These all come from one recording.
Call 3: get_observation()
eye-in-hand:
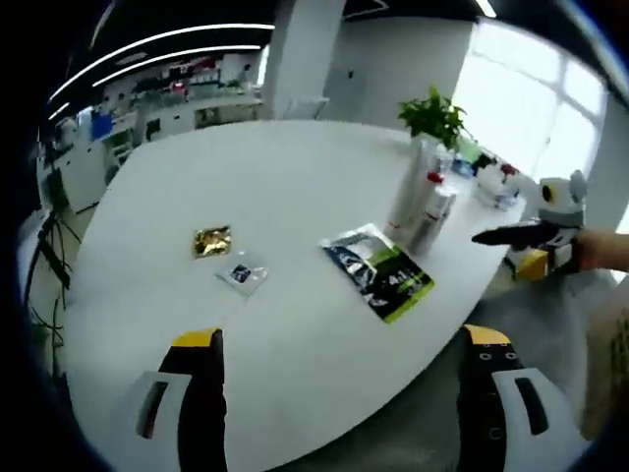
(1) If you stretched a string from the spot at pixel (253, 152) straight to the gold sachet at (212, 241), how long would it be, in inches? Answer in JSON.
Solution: {"estimate_in": 15.7}
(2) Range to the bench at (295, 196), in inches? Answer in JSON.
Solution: {"estimate_in": 16.3}
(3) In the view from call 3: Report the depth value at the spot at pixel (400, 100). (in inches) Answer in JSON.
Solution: {"estimate_in": 83.3}
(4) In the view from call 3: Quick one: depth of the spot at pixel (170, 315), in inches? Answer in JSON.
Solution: {"estimate_in": 7.1}
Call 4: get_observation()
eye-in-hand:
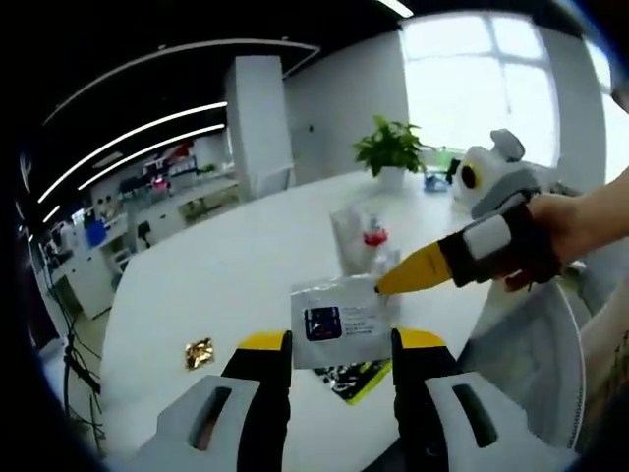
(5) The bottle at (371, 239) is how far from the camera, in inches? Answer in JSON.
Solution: {"estimate_in": 12.4}
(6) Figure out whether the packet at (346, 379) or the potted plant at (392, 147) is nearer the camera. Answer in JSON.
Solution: {"estimate": "packet"}
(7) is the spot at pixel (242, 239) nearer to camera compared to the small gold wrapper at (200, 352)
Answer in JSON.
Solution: {"estimate": false}
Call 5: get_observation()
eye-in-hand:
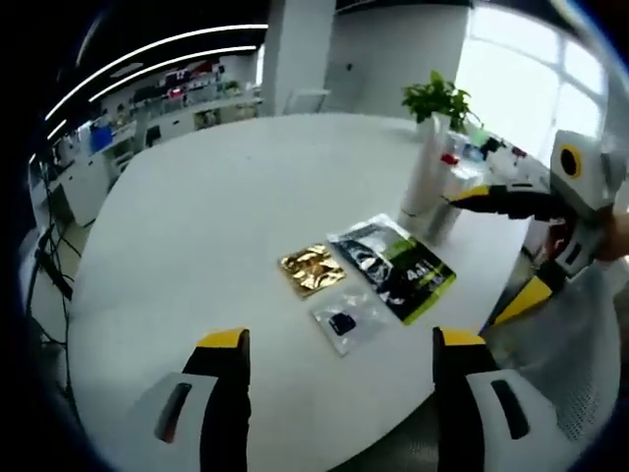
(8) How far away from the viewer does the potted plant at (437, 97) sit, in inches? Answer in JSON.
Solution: {"estimate_in": 28.2}
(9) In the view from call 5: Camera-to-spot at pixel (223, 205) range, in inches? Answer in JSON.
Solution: {"estimate_in": 12.8}
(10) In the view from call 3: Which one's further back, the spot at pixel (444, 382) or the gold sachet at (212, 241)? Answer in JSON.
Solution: {"estimate": "gold sachet at (212, 241)"}
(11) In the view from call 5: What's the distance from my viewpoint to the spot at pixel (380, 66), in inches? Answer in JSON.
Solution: {"estimate_in": 77.5}
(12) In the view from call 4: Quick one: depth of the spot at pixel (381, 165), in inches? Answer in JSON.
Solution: {"estimate_in": 35.8}
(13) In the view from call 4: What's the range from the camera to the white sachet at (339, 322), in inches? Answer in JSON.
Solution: {"estimate_in": 4.7}
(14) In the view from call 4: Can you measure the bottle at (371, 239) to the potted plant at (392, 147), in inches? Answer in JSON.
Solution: {"estimate_in": 29.9}
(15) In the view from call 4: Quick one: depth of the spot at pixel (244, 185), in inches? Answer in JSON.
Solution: {"estimate_in": 103.2}
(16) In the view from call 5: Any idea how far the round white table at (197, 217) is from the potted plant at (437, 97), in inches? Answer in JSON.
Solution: {"estimate_in": 41.2}
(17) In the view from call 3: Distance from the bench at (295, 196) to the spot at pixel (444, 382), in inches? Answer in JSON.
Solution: {"estimate_in": 16.1}
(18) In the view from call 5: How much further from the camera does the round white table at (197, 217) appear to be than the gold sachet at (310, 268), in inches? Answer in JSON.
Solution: {"estimate_in": 1.8}
